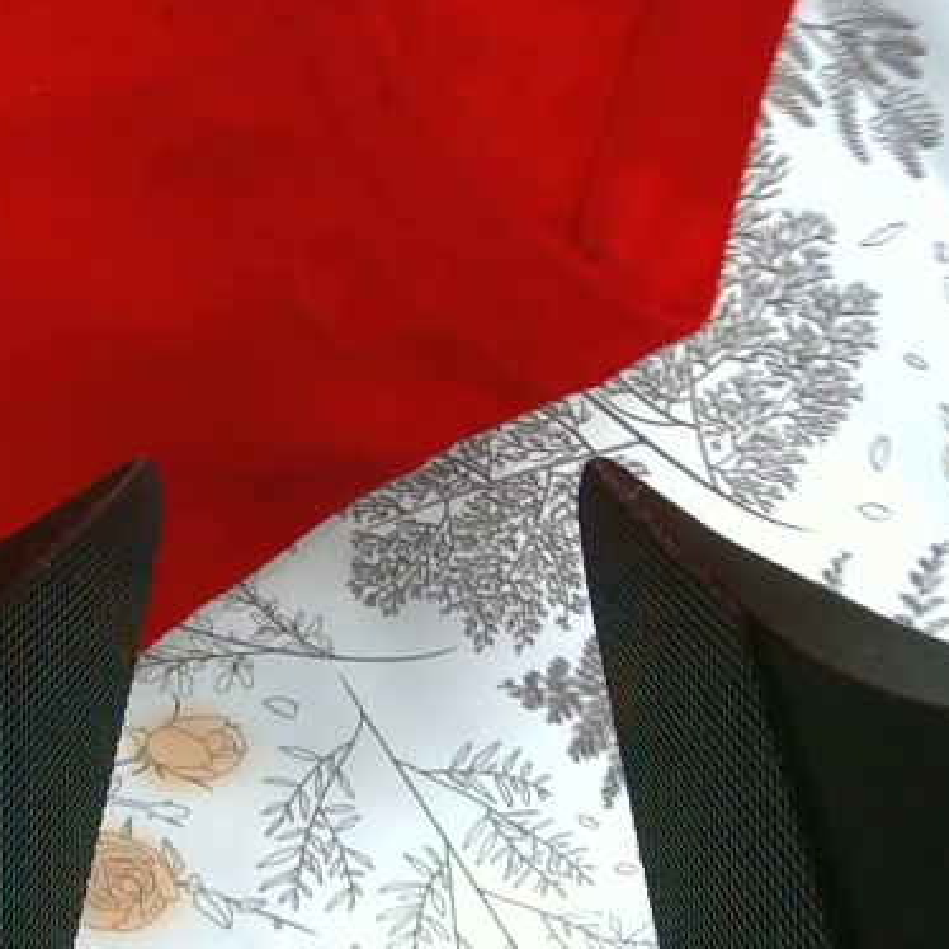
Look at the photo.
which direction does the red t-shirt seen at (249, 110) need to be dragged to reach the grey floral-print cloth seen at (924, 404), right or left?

Right.

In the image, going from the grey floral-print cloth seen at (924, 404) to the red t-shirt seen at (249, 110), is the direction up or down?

Up.

